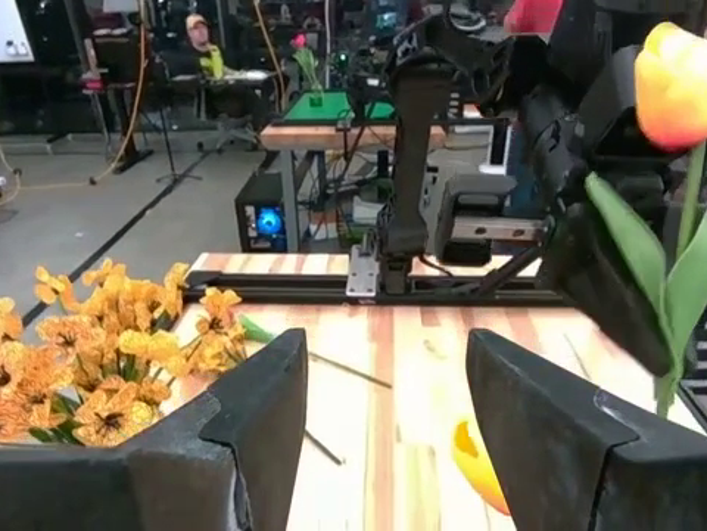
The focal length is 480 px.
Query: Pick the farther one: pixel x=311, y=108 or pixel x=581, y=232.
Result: Pixel x=311, y=108 is more distant.
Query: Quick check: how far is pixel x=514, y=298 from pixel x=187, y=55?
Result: My estimate is 427.3 centimetres.
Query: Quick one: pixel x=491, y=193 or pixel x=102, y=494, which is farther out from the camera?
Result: My answer is pixel x=491, y=193.
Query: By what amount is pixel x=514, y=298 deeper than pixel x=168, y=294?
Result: 49.3 centimetres.
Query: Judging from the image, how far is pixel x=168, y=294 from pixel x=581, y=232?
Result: Just about 25.0 centimetres.
